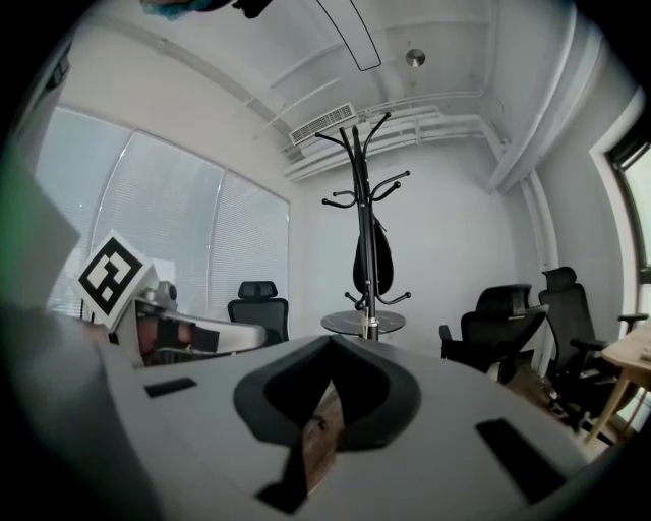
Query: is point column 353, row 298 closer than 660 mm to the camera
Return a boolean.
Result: true
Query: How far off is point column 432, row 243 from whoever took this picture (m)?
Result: 1.554 m
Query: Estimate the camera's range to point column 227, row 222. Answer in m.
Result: 1.481 m
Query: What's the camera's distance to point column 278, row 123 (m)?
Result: 1.955 m
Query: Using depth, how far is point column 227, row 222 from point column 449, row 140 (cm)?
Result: 304.2 cm
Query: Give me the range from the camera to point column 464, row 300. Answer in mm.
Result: 1304 mm
